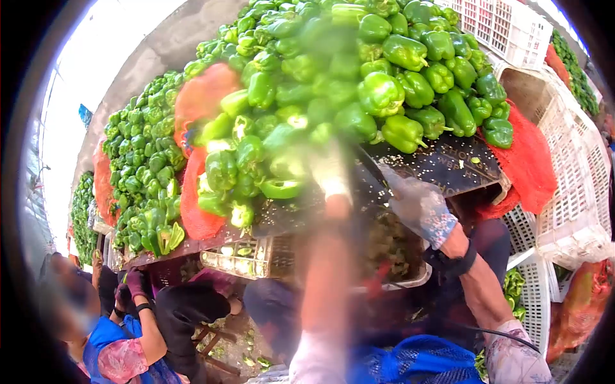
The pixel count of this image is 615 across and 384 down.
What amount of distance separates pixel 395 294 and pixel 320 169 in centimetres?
49.5

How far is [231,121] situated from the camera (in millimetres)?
532

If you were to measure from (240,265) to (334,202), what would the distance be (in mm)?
332

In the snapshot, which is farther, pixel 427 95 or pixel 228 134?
pixel 228 134

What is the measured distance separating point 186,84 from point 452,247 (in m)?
0.94

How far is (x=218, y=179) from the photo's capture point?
1.391 feet

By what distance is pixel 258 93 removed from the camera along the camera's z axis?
0.49m

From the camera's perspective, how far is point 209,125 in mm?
515

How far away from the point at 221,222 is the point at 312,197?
295 millimetres

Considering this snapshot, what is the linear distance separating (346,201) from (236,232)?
1.106 ft

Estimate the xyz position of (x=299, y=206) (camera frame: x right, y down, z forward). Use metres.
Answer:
(-0.060, 0.019, 0.468)

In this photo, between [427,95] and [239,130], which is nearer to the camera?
[427,95]

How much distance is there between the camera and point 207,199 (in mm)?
484

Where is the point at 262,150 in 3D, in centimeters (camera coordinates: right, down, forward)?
(-14.9, -11.4, 44.8)

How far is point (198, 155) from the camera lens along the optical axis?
0.56m

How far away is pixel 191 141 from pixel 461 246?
2.872 feet

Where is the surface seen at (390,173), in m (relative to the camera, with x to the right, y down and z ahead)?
(0.155, -0.060, 0.447)

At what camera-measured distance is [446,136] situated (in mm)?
448

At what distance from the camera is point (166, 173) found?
25.63 inches

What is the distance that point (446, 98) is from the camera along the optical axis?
41.2 centimetres
